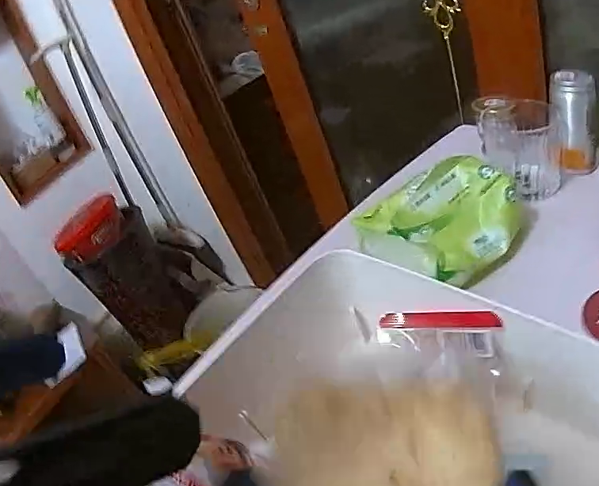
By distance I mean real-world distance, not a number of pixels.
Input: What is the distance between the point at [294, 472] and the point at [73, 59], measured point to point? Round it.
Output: It comes to 1.37 m.
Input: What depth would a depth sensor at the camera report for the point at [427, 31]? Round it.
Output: Approximately 0.65 m.
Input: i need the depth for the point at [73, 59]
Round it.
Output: 1.17 m, roughly.
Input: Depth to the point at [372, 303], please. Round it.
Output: I'd say 0.35 m.
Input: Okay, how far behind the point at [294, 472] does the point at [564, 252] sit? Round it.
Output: Approximately 0.29 m.
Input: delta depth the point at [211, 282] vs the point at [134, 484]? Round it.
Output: About 1.41 m further away.
